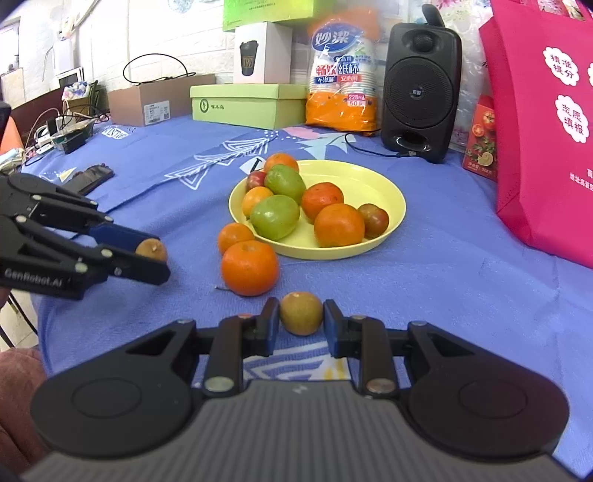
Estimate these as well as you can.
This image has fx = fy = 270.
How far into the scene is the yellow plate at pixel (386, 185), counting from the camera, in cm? 30.9 cm
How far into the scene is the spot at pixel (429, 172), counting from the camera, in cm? 37.8 cm
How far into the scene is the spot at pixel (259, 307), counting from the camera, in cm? 18.4 cm
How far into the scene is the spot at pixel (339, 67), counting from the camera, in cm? 47.1 cm
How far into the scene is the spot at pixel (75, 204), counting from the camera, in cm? 15.9 cm
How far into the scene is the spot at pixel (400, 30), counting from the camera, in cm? 33.6 cm
